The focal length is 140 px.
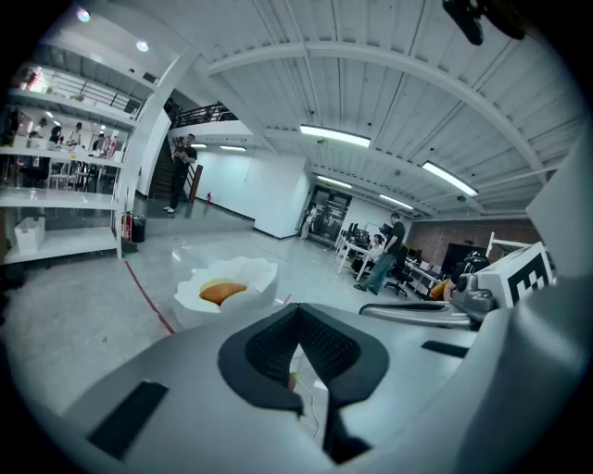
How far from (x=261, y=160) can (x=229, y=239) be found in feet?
10.09

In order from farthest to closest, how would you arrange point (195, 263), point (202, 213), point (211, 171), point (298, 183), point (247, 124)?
point (211, 171) > point (298, 183) > point (202, 213) > point (247, 124) > point (195, 263)

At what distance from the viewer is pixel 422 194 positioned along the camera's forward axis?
338.2 centimetres

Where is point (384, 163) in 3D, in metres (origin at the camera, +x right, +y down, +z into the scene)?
(1.880, -1.584, 2.512)

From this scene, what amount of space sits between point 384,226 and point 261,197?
11.996 feet

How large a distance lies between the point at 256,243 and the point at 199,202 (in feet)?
10.06

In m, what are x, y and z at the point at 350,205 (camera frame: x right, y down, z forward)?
(2.097, -1.223, 5.229)

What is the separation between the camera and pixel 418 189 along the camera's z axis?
318.8 cm

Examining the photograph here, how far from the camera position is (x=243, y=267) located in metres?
1.30

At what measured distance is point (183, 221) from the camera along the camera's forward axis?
2169 millimetres

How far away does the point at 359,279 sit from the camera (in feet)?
10.36

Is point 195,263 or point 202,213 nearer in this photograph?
point 195,263

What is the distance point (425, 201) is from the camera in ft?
11.89

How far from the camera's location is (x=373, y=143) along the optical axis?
90.98 inches

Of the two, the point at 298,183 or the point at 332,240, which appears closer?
the point at 298,183

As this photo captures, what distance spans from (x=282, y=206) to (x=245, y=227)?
1.31 m

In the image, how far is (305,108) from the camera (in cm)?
198.0

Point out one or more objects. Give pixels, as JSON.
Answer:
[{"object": "distant seat", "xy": [256, 277]}]
